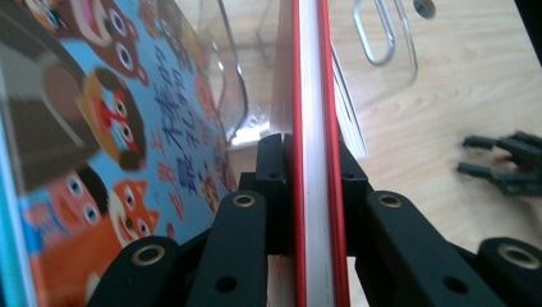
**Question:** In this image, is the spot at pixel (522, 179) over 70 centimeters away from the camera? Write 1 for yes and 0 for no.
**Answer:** 0

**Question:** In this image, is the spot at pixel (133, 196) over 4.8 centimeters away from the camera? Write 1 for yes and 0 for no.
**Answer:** 1

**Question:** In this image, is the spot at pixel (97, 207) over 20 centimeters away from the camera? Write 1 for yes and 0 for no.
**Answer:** 0

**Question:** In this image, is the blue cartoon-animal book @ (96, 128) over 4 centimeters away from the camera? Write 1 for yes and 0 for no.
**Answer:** 1

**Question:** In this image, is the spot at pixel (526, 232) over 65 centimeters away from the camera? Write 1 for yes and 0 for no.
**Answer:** 0

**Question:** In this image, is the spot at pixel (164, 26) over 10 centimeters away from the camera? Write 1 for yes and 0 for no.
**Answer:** 1

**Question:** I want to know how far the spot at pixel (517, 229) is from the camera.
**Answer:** 44.5 centimeters

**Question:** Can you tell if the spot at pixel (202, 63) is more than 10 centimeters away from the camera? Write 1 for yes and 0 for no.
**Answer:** 1

